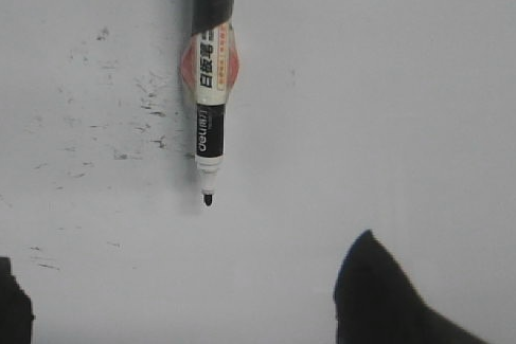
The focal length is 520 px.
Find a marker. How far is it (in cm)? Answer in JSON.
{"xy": [210, 65], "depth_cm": 25.1}
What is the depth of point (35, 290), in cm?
32.7
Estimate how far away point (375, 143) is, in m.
0.29
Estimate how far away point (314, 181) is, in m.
0.30
